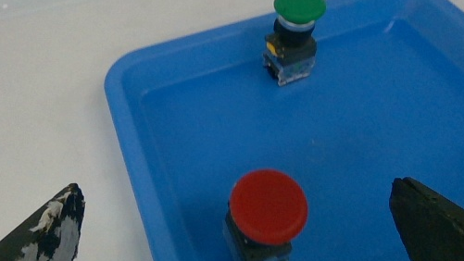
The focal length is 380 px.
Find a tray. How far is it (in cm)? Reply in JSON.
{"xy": [396, 101], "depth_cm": 31.9}
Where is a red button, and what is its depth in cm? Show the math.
Position in the image: (267, 203)
Opposite edges: (230, 207), (307, 207)
Size in pixels = 307 - 230 = 77 px
Physical size ≈ 3.8 cm
Depth = focal length · physical size / size in pixels = 380 · 3.8 / 77 = 18.8 cm
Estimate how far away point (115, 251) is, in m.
0.25
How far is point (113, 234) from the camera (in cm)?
25.2
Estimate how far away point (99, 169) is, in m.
0.28
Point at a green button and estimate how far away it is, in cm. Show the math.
Position in the image: (299, 5)
Opposite edges: (274, 6), (325, 6)
Size in pixels = 325 - 274 = 51 px
Physical size ≈ 3.8 cm
Depth = focal length · physical size / size in pixels = 380 · 3.8 / 51 = 28.3 cm
